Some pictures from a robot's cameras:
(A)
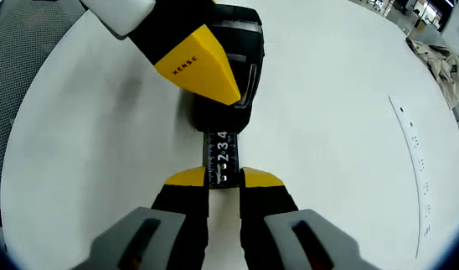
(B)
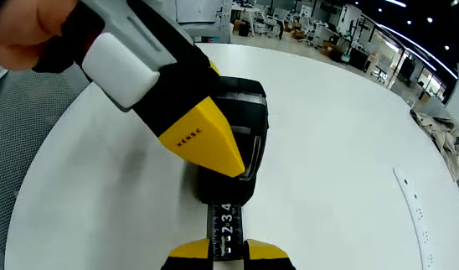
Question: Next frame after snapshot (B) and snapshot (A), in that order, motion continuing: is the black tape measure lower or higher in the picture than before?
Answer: higher

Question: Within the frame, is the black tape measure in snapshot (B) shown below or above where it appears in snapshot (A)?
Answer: below

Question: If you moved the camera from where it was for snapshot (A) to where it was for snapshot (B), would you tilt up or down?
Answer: up

